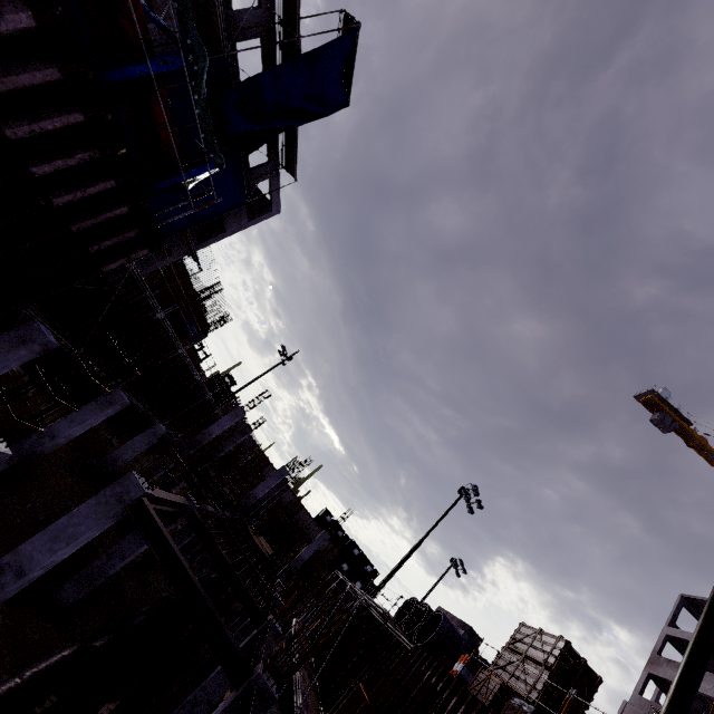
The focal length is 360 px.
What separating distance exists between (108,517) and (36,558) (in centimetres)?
138

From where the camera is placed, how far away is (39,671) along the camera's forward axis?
257 inches

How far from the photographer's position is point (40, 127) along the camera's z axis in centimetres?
446

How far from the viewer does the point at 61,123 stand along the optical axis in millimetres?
4562

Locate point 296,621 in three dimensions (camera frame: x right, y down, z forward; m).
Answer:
(-3.84, 16.75, 22.56)

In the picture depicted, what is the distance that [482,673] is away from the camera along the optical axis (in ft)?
35.4

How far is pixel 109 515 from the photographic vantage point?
25.6 feet

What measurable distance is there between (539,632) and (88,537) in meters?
12.3

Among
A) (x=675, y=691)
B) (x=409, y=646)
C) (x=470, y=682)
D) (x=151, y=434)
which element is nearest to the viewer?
(x=675, y=691)

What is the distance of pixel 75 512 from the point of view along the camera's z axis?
7719 millimetres

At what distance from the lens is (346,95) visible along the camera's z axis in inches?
878

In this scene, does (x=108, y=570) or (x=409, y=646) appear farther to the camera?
(x=409, y=646)

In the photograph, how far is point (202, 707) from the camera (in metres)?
10.3

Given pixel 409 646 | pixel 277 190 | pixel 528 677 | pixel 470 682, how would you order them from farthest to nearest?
1. pixel 277 190
2. pixel 409 646
3. pixel 470 682
4. pixel 528 677

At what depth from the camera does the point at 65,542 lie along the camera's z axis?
746 centimetres

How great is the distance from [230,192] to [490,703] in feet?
82.2

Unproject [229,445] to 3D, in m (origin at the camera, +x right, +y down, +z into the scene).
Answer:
(-9.96, 6.91, 27.83)

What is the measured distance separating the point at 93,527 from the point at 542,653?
11.9 m

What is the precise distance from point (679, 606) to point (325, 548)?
39.2 meters

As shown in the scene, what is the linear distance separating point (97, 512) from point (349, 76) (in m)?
24.8

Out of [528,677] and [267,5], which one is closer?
[528,677]

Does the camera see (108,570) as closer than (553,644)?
No

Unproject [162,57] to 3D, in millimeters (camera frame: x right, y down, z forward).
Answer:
(-2935, -4517, 5383)
